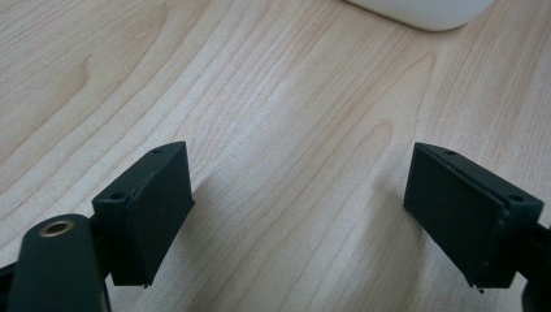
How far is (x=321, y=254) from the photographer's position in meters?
0.094

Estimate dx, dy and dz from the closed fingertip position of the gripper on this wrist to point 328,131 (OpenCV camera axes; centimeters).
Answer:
(1.2, -1.7, 0.1)

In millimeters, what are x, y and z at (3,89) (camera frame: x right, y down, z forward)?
(-122, -30, 125)

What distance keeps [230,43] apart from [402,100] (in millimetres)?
84

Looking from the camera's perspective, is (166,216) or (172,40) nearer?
(166,216)

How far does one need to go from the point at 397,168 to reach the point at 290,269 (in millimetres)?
55

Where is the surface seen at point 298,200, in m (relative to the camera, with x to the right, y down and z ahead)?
(0.008, 0.016, 0.102)

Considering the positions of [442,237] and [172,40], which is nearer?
[442,237]

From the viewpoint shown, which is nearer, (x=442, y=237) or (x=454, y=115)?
(x=442, y=237)

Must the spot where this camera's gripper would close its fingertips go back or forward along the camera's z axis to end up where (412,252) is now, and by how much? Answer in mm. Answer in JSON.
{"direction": "back", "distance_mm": 20}

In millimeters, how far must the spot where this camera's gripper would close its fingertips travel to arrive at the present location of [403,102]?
56

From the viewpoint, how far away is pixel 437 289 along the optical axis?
89 mm

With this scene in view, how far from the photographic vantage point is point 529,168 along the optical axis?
0.107 m

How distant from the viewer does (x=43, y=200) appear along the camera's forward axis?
4.03 inches

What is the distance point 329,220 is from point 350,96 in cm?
5.5

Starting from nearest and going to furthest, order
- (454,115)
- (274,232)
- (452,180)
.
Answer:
(452,180), (274,232), (454,115)

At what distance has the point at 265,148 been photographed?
0.366 ft

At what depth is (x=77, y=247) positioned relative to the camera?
0.178ft

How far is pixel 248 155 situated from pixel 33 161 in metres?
0.084

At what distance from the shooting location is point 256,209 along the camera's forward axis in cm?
10.1

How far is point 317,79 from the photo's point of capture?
12.7 centimetres

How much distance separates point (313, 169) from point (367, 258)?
0.117 feet

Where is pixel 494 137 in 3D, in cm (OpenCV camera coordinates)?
(8.9, -0.8, 11.3)

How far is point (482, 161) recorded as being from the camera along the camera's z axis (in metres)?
0.109

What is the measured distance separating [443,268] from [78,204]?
0.128m

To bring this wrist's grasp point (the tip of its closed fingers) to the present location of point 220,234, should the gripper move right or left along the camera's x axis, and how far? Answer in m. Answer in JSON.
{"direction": "left", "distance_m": 0.029}

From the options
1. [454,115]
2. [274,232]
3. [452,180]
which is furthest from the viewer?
[454,115]
